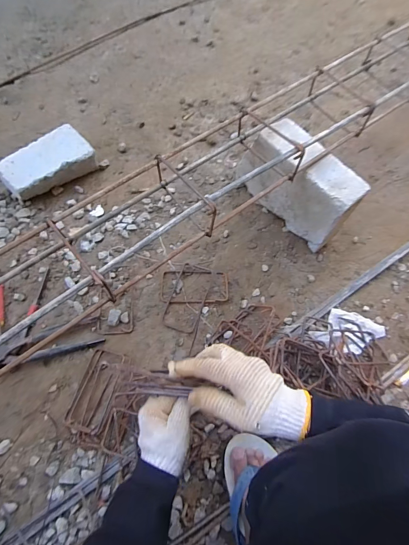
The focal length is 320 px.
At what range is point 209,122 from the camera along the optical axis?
0.92 m

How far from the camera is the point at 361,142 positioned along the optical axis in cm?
92.3

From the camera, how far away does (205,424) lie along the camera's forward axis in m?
0.60

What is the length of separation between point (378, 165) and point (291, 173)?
47.5 cm

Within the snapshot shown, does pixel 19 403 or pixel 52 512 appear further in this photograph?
pixel 19 403

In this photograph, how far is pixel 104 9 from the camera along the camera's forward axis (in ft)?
3.56

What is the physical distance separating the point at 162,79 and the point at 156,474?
1.02 metres

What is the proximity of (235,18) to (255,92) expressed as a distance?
36.4 cm

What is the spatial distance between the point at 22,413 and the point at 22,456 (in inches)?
2.86

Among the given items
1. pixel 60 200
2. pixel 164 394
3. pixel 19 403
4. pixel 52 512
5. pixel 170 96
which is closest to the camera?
pixel 164 394

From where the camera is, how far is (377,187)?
87.4cm

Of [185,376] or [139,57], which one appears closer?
[185,376]

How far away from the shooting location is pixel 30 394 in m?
0.62

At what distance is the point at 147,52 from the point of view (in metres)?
1.03

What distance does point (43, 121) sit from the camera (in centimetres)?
89.4

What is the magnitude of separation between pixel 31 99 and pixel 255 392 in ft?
3.26

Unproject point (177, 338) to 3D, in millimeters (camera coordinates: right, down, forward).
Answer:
(-56, 138, 673)

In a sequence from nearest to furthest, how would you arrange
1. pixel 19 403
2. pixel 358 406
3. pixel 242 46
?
pixel 358 406 → pixel 19 403 → pixel 242 46

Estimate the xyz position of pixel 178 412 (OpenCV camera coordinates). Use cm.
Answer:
(-3.4, 18.0, 41.4)

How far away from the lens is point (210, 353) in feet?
1.38

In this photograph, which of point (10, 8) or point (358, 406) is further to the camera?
point (10, 8)

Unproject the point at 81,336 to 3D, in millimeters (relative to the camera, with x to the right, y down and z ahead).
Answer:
(-254, 132, 663)

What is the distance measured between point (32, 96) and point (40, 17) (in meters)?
0.39
